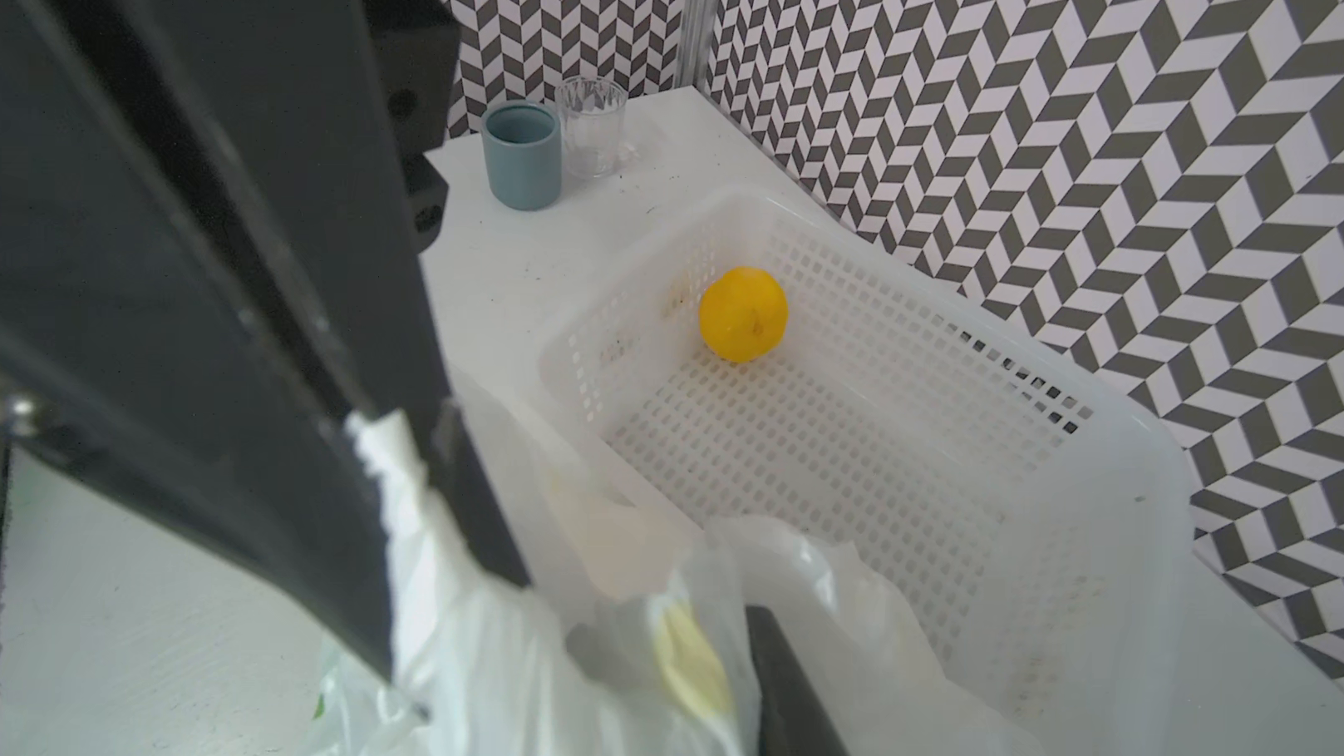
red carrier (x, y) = Can't see any red carrier
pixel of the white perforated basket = (868, 458)
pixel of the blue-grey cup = (521, 155)
